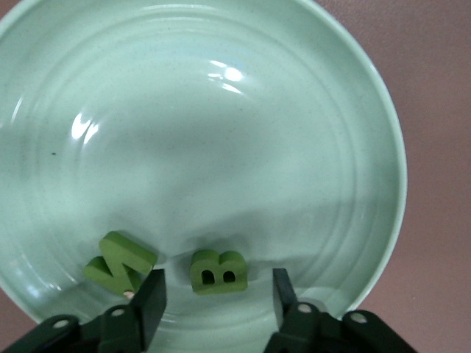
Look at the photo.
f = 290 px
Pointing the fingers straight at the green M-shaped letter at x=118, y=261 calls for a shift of 2 in left and 1 in up.
